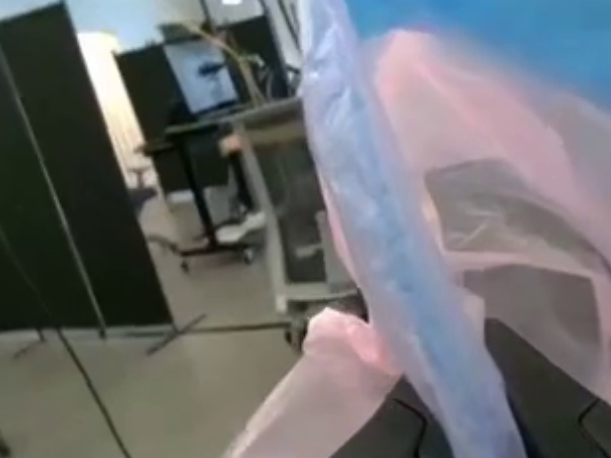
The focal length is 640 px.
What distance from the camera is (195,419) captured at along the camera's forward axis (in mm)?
2563

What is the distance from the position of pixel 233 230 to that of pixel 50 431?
1780 mm

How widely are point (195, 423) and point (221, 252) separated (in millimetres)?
1973

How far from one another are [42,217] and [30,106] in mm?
542

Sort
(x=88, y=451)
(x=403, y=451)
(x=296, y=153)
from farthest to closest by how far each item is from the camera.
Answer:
(x=88, y=451)
(x=296, y=153)
(x=403, y=451)

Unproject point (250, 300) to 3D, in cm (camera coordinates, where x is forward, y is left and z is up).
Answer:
(357.2, 27.7, -38.5)

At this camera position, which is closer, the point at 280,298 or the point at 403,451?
the point at 403,451

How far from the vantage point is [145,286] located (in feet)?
11.282

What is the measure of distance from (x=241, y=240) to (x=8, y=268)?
1258 millimetres

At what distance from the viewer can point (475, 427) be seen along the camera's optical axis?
0.219 feet

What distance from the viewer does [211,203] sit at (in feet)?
14.349

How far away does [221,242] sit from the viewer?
4.235m

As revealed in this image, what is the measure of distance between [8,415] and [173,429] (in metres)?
0.957

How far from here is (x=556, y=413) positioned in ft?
0.216

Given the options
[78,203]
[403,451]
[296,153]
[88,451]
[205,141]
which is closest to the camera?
[403,451]

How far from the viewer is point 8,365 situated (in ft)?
11.876

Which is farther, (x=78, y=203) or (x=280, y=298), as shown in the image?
(x=78, y=203)

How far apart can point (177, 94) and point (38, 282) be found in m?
1.227

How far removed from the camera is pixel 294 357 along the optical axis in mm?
2784

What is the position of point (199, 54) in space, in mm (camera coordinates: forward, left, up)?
(3806, 577, 984)

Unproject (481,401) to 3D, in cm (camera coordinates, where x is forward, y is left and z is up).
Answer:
(7.1, -2.0, -2.0)

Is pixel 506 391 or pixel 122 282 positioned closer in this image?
pixel 506 391

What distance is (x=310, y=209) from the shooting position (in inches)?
81.25
